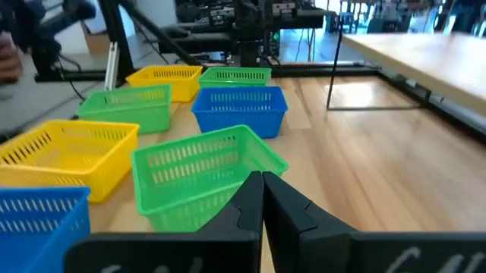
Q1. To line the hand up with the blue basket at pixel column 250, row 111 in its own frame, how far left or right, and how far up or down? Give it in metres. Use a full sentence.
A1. The in-plane displacement from the gripper axis to the blue basket at pixel column 250, row 111 amounts to 0.004 m right and 0.040 m down.

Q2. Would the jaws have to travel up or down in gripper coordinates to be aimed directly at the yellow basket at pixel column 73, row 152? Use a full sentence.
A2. To aim directly at the yellow basket at pixel column 73, row 152, the end effector must shift, in its own frame, down.

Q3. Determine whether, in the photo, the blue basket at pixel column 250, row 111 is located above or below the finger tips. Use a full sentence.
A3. The blue basket at pixel column 250, row 111 appears above the finger tips in the photo.

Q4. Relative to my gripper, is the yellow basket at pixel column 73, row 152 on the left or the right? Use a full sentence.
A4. The lateral correction needed for the yellow basket at pixel column 73, row 152 is to the left.

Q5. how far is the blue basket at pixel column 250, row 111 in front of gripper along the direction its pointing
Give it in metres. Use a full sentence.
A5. The fingertips would draw even with the blue basket at pixel column 250, row 111 after a forward move of 0.281 m.

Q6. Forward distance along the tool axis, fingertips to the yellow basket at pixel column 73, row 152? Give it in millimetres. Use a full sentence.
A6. Counting only the direction the gripper points, the yellow basket at pixel column 73, row 152 is ahead of the jaw tips by 254 mm.

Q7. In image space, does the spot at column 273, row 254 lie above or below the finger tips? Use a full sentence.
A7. The spot at column 273, row 254 appears below the finger tips in the picture.

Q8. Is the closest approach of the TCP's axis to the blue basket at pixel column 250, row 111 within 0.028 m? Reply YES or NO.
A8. NO

